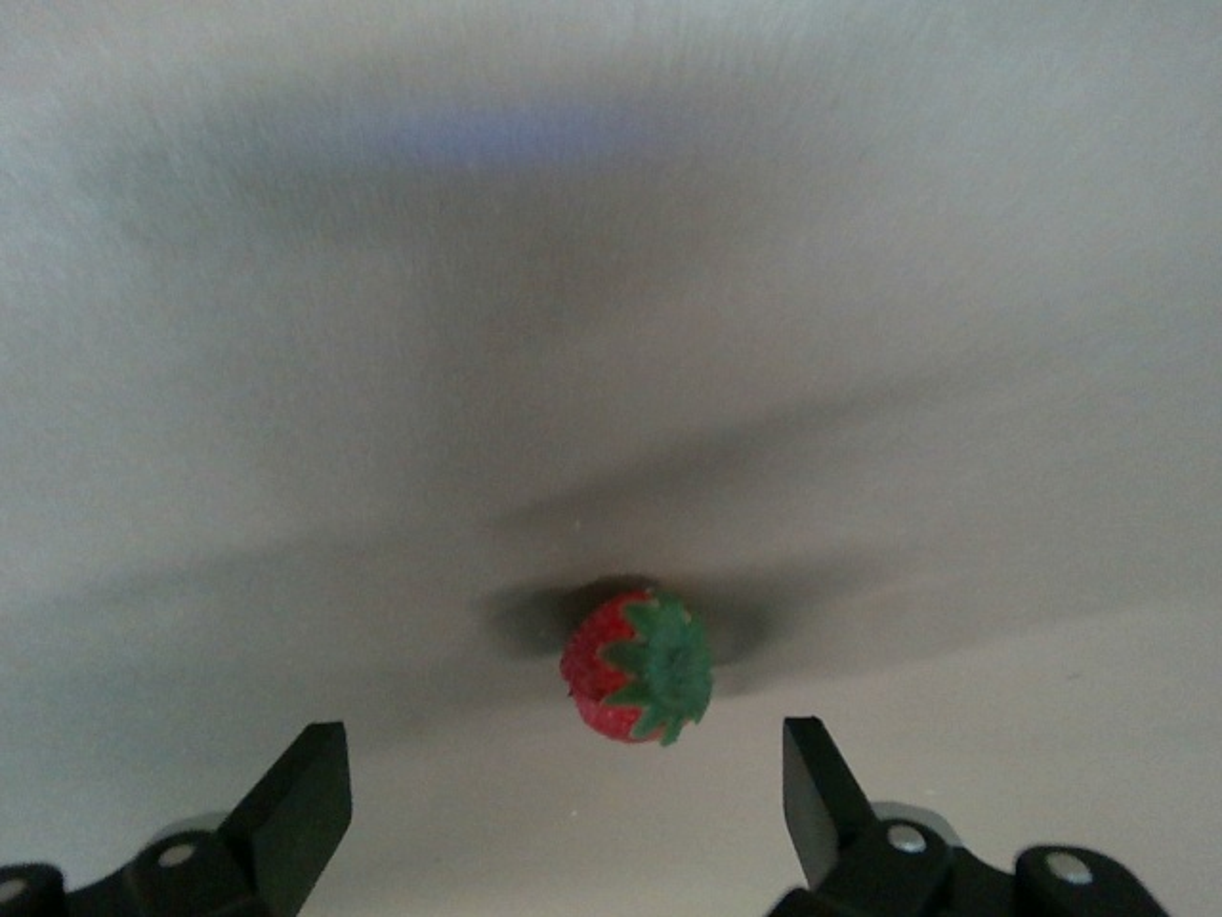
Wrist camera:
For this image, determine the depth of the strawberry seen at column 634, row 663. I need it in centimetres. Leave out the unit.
15.4

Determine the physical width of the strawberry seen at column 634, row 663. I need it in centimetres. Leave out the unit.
3.2

